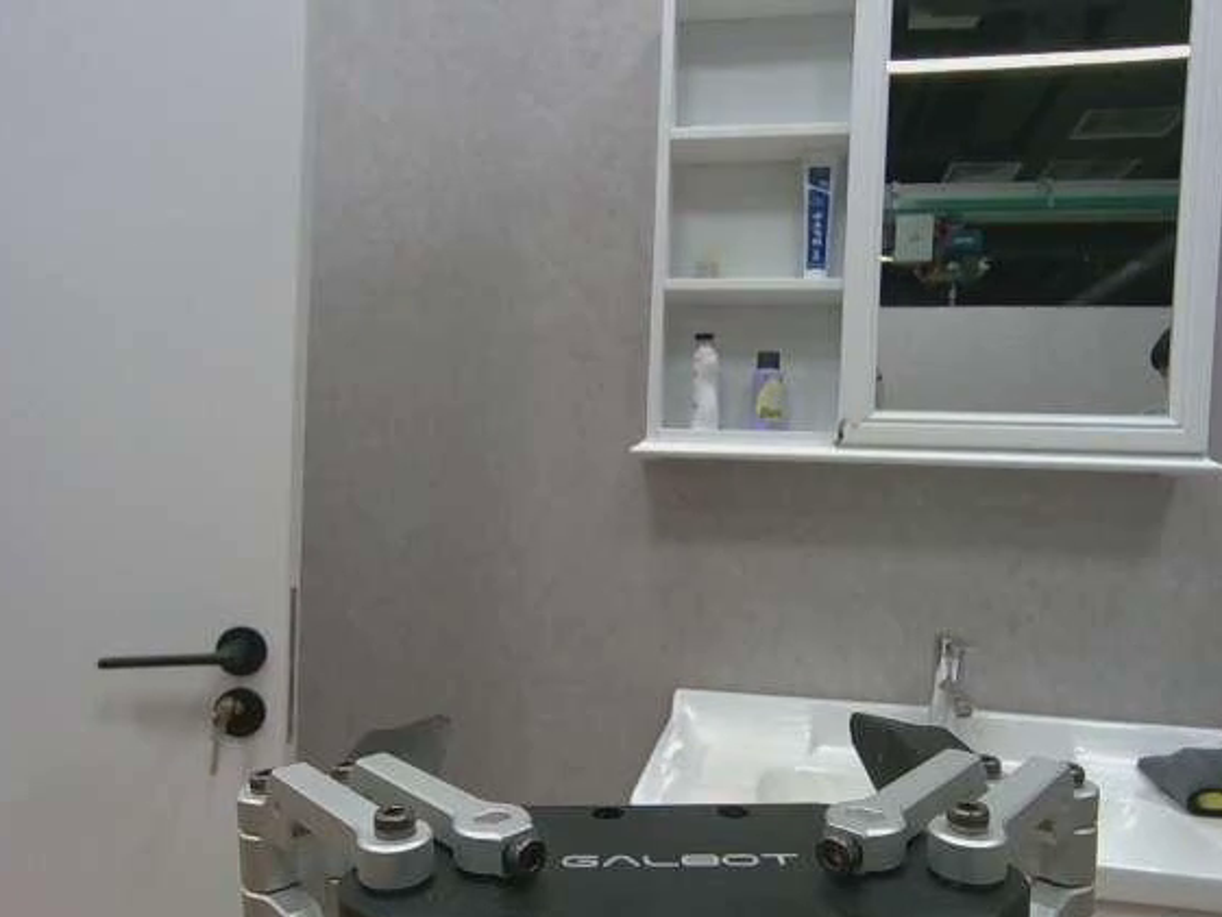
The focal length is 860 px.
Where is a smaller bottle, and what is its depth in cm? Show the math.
Pixel: (770, 386)
Edge pixels: (771, 351), (771, 428)
Apparent span = 428 - 351 = 77 px
Real span ≈ 11.2 cm
Distance from the camera = focal length · real span / apparent span = 860 · 11.2 / 77 = 125.1 cm
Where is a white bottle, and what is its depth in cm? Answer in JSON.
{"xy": [706, 360], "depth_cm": 127.0}
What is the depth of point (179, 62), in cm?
85.4
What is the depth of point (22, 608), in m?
0.885
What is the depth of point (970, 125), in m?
1.174
